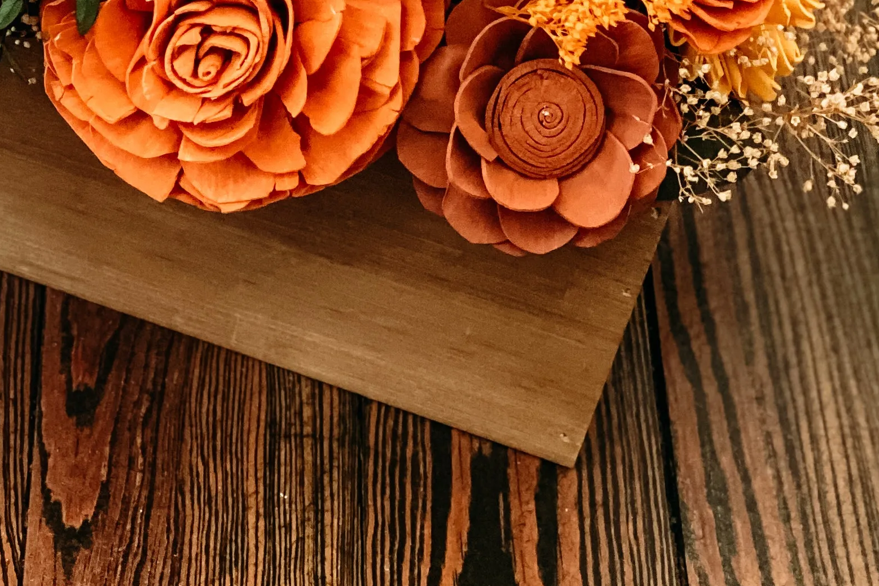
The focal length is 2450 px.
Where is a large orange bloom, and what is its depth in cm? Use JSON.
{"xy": [240, 46], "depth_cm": 56.6}
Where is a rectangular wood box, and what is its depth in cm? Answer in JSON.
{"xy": [105, 230], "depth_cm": 65.4}
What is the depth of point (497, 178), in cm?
58.3
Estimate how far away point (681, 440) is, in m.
0.675
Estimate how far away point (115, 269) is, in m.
0.665
